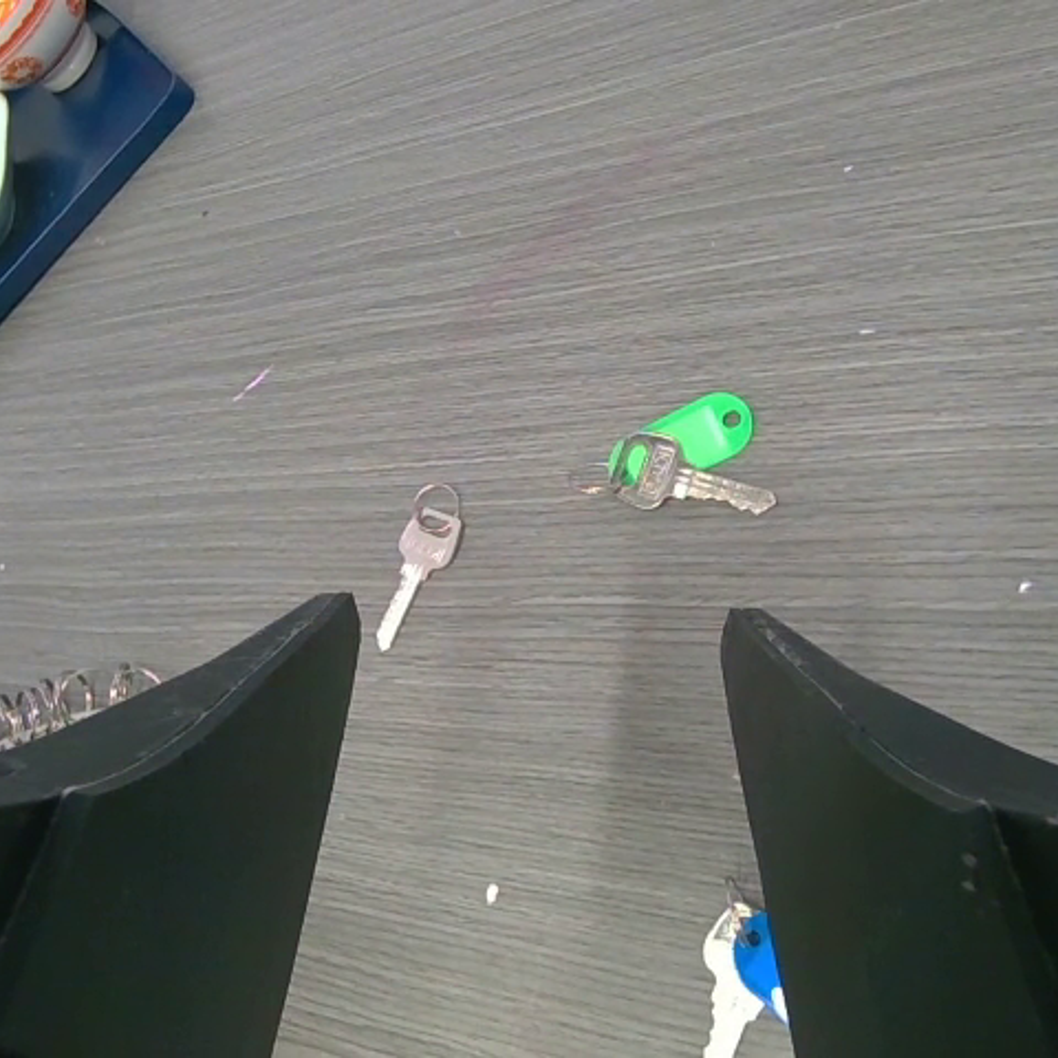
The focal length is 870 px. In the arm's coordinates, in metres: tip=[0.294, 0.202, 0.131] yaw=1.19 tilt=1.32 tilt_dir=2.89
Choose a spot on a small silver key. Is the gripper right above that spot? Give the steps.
Small silver key: pixel (666, 479)
Going straight down, the gripper lands at: (717, 739)
Offset right in the image: about -0.009 m
Offset up in the image: about 0.081 m
Image right, in the arm's axes = (cos(yaw), sin(yaw)) = (cos(1.19), sin(1.19)) = (0.372, 0.928)
Image up, in the arm's axes = (-sin(yaw), cos(yaw)) = (-0.928, 0.372)
Move = offset right * image right + offset up * image up = -0.009 * (0.372, 0.928) + 0.081 * (-0.928, 0.372) = (-0.079, 0.022) m
Target = tip + move = (0.294, 0.202) + (-0.079, 0.022) = (0.215, 0.224) m
Length of the move = sqrt((-0.079)^2 + 0.022^2) = 0.082 m
Lined up (within 0.02 m)? 0.082 >= 0.02, so no
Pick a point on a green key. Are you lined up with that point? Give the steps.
Green key: pixel (710, 428)
Going straight down, the gripper lands at: (717, 739)
Offset right in the image: about 0.006 m
Offset up in the image: about 0.095 m
Image right, in the arm's axes = (cos(yaw), sin(yaw)) = (cos(1.19), sin(1.19)) = (0.372, 0.928)
Image up, in the arm's axes = (-sin(yaw), cos(yaw)) = (-0.928, 0.372)
Move = offset right * image right + offset up * image up = 0.006 * (0.372, 0.928) + 0.095 * (-0.928, 0.372) = (-0.086, 0.041) m
Target = tip + move = (0.294, 0.202) + (-0.086, 0.041) = (0.208, 0.243) m
Length of the move = sqrt((-0.086)^2 + 0.041^2) = 0.095 m
Lined up (within 0.02 m)? 0.095 >= 0.02, so no
